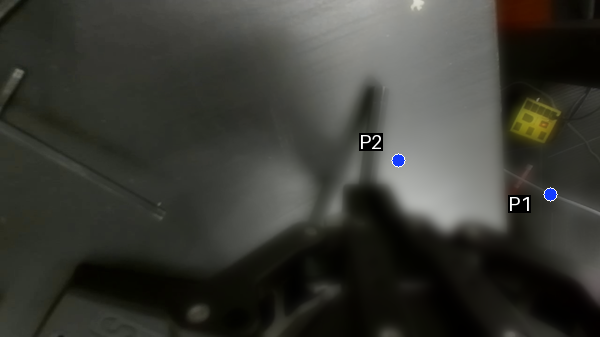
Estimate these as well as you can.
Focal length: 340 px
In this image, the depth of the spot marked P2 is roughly 19.8 cm.
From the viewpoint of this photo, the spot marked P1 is 124.9 cm away.
